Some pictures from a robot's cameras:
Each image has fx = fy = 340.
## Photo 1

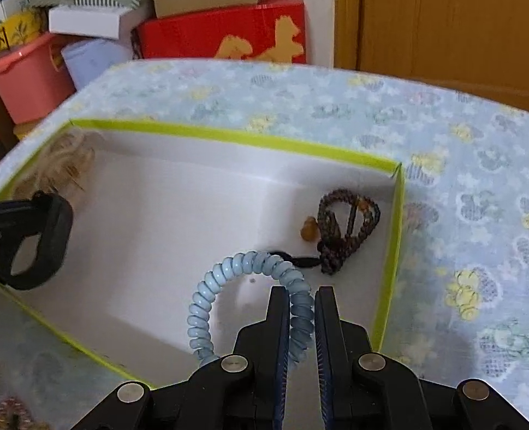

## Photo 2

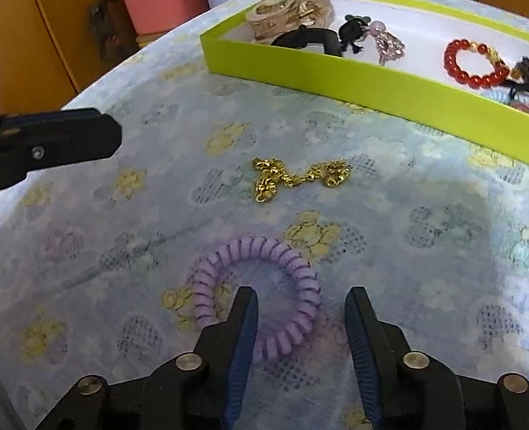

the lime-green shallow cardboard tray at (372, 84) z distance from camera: 180 mm
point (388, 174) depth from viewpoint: 161 mm
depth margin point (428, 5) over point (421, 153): 70 mm
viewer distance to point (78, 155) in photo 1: 226 mm
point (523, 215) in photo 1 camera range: 179 mm
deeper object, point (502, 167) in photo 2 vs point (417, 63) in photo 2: point (417, 63) in photo 2
